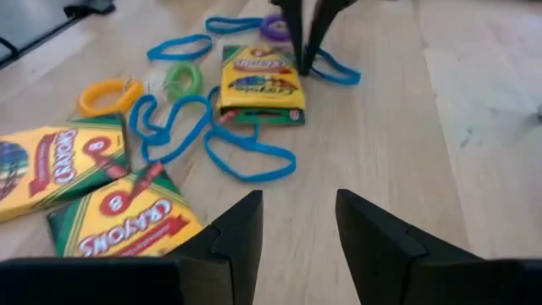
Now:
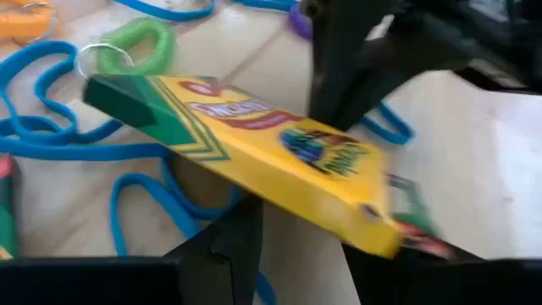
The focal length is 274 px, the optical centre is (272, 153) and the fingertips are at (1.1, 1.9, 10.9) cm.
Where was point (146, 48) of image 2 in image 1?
[186, 79]
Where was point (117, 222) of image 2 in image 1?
[212, 154]
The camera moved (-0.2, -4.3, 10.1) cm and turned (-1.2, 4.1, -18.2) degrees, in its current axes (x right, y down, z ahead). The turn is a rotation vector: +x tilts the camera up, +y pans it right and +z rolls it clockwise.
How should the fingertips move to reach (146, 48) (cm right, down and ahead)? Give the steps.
Same point in image 1: (186, 79)
Lens distortion: small
With the camera's turn undone = (186, 79) rotated by (1.2, -4.1, 18.2) degrees = (193, 44)
Parallax in x = 193 − 146 = 47 px
Pixels from centre = 193 − 272 = -79 px
Depth = (focal length × move right − pixels from centre × move ahead) / parallax = (274 × (-0.2) − (-79) × 10.1) / 47 = (-54.8 − (-797.9)) / 47 = 743.1 / 47 = 15.8 cm
Right of the camera = (x − centre x) × depth / focal length = (146 − 272) × 15.8 / 274 = -7.3 cm
Down from the camera = (y − centre y) × depth / focal length = (48 − 153) × 15.8 / 274 = -6.1 cm
From the fingertips = (right, down, depth) − fingertips = (-7.3, -6.1, 15.8) − (1.1, 1.9, 10.9) = (-8.4, -8.0, 4.9) cm
Between the fingers? no
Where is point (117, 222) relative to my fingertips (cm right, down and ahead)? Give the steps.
Same point in image 1: (212, 154)
Lens distortion: small
With the camera's turn undone = (212, 154) rotated by (1.2, -4.1, 18.2) degrees = (195, 126)
Parallax in y = 126 − 222 = -96 px
Pixels from centre = 126 − 153 = -27 px
Depth = (focal length × move down − pixels from centre × move ahead) / parallax = (274 × (-4.3) − (-27) × 10.1) / (-96) = (-1178.2 − (-272.7)) / (-96) = -905.5 / (-96) = 9.4 cm
Right of the camera = (x − centre x) × depth / focal length = (117 − 272) × 9.4 / 274 = -5.3 cm
Down from the camera = (y − centre y) × depth / focal length = (222 − 153) × 9.4 / 274 = 2.4 cm
From the fingertips = (right, down, depth) − fingertips = (-5.3, 2.4, 9.4) − (1.1, 1.9, 10.9) = (-6.4, 0.5, -1.5) cm
Between the fingers? no
